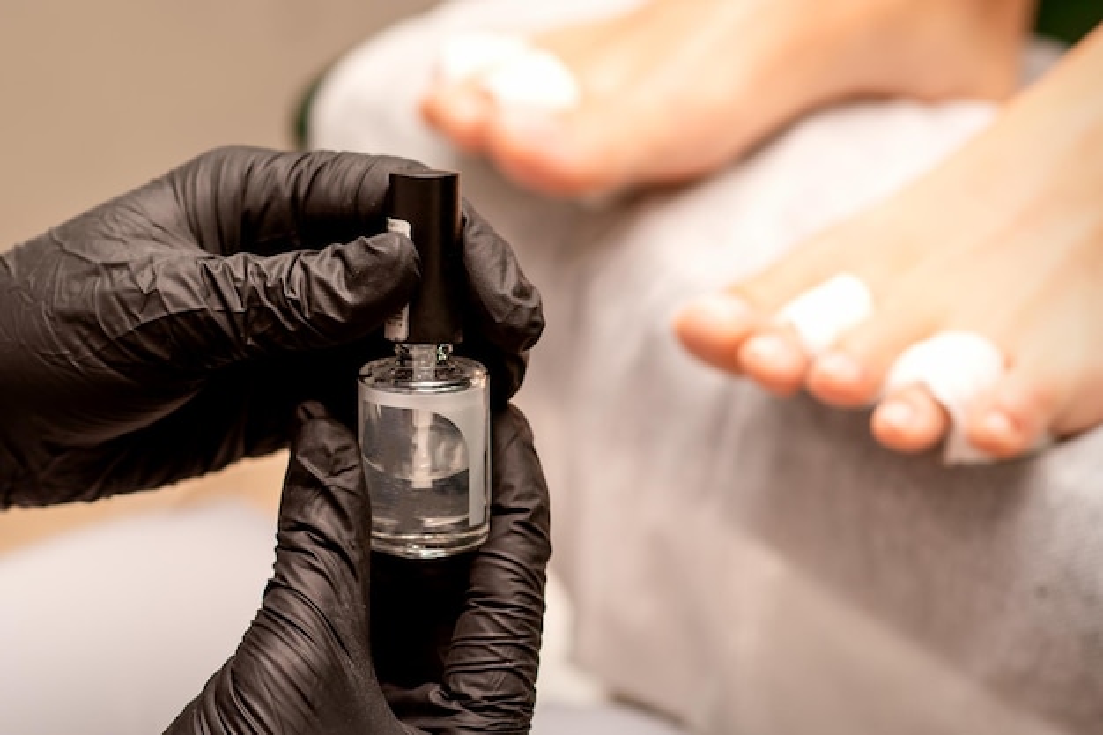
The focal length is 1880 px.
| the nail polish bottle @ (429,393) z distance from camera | 35.3 centimetres. |
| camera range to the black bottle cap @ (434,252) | 35.9 centimetres. |
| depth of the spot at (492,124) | 50.8 centimetres. |
